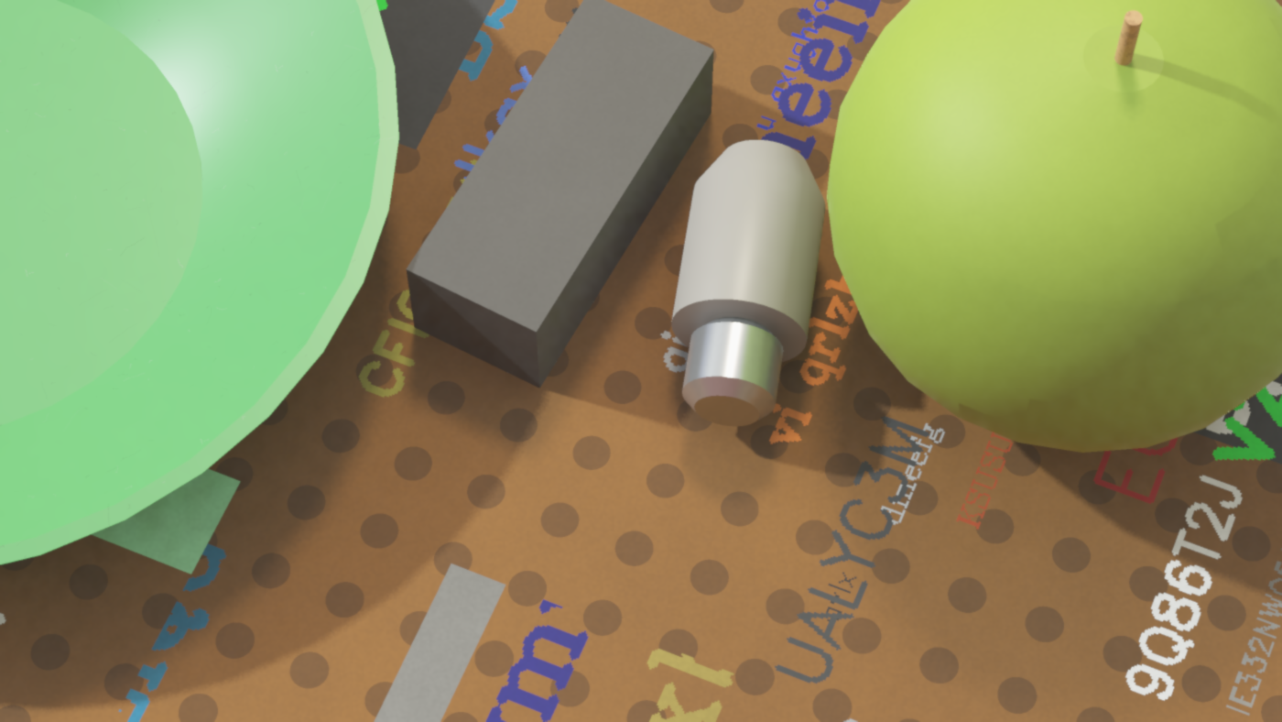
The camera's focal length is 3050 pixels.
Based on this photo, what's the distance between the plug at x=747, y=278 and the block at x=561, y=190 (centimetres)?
The straight-line distance between the plug at x=747, y=278 and the block at x=561, y=190 is 3.4 centimeters.
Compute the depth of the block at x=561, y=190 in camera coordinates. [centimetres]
The distance between the camera and the block at x=561, y=190 comes out to 48.5 centimeters.
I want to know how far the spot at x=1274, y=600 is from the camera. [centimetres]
The spot at x=1274, y=600 is at a depth of 47.3 centimeters.
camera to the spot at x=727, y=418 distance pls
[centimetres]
Measured from the camera, the spot at x=727, y=418 is 47.8 centimeters away.
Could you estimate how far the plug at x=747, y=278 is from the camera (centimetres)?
Measured from the camera, the plug at x=747, y=278 is 47.5 centimeters away.
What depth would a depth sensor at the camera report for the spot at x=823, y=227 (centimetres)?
The spot at x=823, y=227 is at a depth of 50.4 centimeters.
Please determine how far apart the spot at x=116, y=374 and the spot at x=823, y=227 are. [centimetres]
The distance separating the spot at x=116, y=374 and the spot at x=823, y=227 is roughly 11.8 centimeters.
